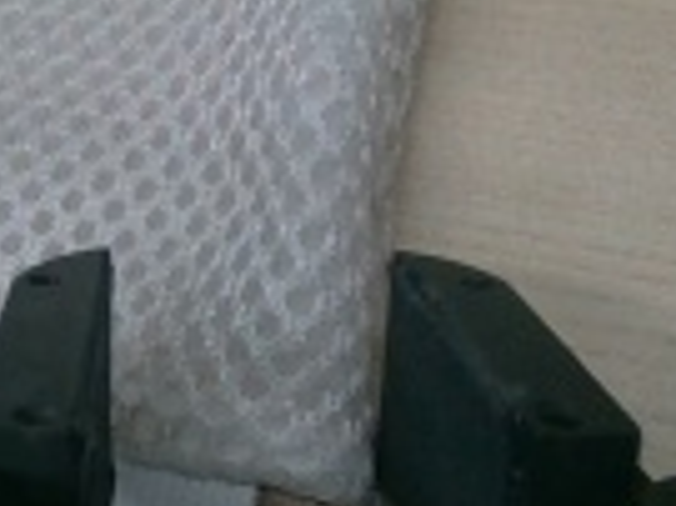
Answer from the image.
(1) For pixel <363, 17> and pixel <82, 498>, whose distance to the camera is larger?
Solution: pixel <363, 17>
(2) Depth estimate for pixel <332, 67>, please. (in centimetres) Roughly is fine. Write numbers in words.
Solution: ten centimetres
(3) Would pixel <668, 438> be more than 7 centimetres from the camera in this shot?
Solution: yes
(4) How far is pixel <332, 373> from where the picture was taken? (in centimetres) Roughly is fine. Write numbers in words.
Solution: nine centimetres
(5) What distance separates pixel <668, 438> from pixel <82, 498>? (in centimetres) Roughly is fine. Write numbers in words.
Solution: seven centimetres
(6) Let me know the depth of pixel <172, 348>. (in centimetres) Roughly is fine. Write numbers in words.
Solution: ten centimetres
